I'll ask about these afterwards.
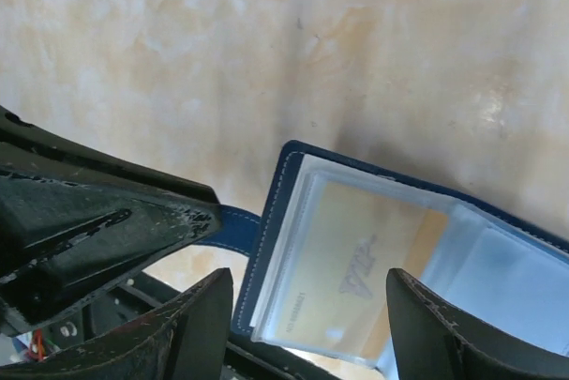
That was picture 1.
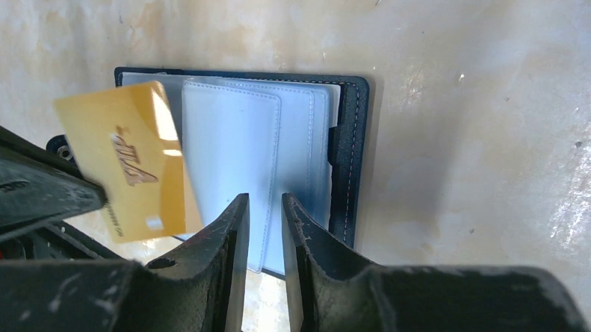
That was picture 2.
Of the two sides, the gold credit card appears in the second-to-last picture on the right.
